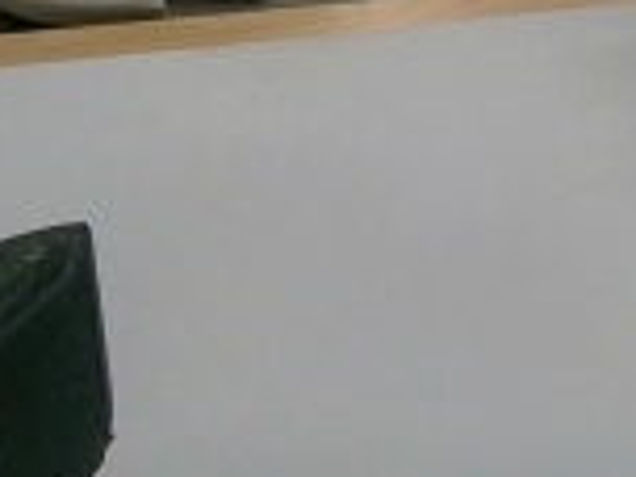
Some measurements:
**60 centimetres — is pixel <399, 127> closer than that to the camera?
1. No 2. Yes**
2

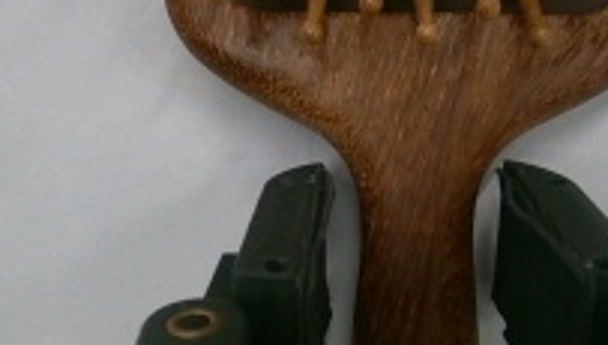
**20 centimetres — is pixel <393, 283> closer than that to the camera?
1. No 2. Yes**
2

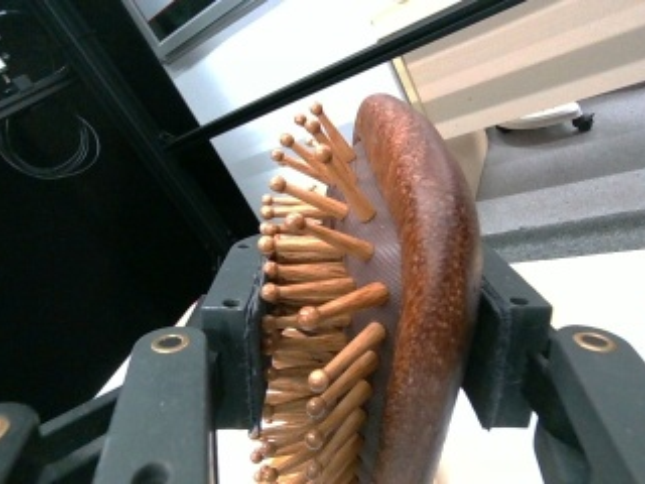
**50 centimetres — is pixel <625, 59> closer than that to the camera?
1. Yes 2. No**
2

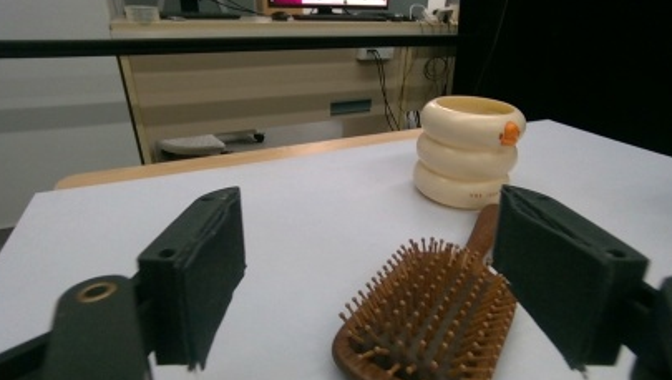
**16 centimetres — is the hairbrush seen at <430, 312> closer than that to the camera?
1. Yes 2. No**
2

